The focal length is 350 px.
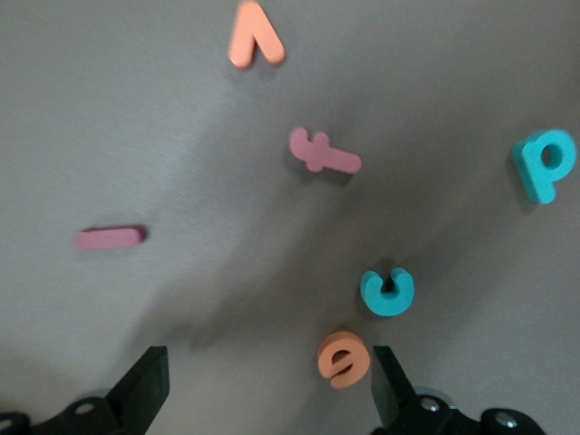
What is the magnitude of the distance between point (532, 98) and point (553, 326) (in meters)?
0.117

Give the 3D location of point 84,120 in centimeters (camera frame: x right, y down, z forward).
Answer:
(-9.0, -4.4, 15.0)

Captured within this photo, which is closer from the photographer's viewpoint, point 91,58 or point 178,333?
point 91,58

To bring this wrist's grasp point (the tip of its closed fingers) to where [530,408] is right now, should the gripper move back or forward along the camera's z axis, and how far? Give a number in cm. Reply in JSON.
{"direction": "forward", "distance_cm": 2.5}

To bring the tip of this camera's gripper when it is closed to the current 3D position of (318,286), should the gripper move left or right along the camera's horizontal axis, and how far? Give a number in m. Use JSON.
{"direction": "right", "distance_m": 0.023}

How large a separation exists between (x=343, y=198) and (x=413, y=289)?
0.055 m

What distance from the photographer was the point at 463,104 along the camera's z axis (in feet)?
0.529

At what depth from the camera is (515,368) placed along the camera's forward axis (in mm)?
185

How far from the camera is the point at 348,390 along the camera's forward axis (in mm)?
180

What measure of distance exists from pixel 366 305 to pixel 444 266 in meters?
0.043

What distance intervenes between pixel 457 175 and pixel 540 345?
0.341 feet

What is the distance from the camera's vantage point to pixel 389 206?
16.6 cm

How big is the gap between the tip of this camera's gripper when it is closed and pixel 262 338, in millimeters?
10

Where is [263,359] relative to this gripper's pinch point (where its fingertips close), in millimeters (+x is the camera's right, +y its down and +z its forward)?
(-4, 6, 9)

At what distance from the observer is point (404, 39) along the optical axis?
15.5 centimetres

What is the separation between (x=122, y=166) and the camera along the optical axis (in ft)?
0.506

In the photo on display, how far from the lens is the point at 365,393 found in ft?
0.593

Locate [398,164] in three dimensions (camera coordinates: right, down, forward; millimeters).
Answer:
(49, -27, 163)

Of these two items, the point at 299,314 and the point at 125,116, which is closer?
the point at 125,116

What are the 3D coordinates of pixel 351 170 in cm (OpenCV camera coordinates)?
(2.6, -2.2, 15.6)

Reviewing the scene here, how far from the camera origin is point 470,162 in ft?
0.544

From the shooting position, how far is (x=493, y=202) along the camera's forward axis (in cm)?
17.0

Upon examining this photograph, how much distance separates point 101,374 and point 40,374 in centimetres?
2.8

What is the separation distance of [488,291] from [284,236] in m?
0.108
